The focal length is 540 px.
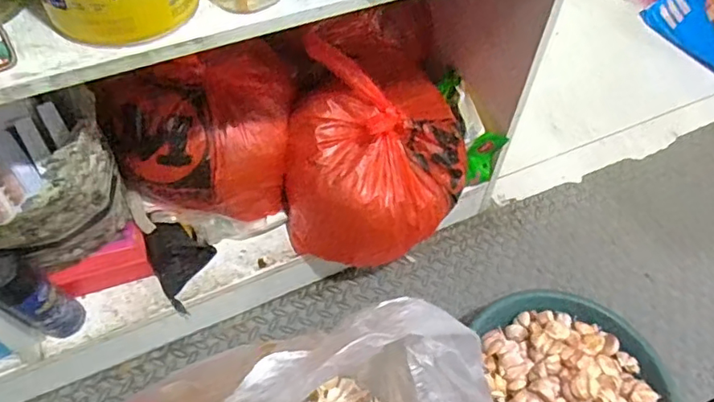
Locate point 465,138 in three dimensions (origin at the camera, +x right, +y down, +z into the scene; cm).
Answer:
(16.9, -9.7, 85.2)

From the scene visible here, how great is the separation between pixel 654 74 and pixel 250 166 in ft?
3.527

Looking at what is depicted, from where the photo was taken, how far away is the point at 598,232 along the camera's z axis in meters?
0.985

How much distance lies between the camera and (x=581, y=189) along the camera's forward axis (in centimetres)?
104.6

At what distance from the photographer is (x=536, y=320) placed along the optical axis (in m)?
0.784

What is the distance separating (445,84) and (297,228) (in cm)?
34.4

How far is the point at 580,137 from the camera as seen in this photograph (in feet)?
3.730

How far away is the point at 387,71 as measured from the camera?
0.872 meters

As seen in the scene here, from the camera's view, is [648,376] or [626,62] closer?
[648,376]

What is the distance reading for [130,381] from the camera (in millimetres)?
783

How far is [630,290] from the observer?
914mm

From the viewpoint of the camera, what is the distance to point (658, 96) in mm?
1287

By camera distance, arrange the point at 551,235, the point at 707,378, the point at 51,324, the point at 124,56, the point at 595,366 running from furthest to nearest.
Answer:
the point at 551,235
the point at 707,378
the point at 595,366
the point at 51,324
the point at 124,56

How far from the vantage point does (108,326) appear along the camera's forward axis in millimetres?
735

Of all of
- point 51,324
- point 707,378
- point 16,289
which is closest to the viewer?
point 16,289

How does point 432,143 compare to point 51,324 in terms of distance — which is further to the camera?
point 432,143

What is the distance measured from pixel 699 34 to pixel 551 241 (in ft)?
2.285

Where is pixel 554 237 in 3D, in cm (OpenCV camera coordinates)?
(34.9, 6.5, 96.2)

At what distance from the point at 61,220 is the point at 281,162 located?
28.4 cm

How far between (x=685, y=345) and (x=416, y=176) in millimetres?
525

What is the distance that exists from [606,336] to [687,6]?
89.1 cm

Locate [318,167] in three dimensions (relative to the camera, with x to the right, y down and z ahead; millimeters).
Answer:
(-52, -45, 726)
